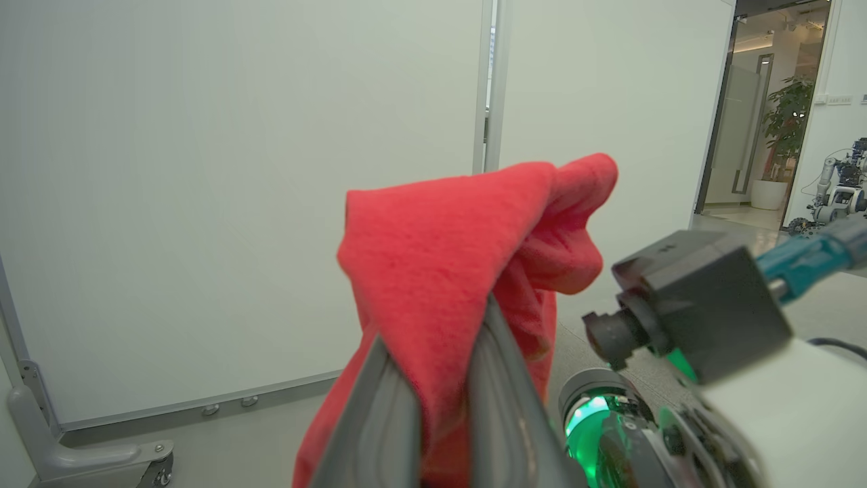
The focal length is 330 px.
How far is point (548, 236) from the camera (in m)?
0.105
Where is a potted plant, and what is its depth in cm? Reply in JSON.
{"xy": [784, 120], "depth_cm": 365.5}
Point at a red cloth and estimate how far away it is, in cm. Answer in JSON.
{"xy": [447, 234], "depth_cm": 8.1}
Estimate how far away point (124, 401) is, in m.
0.668
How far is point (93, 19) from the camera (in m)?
0.513
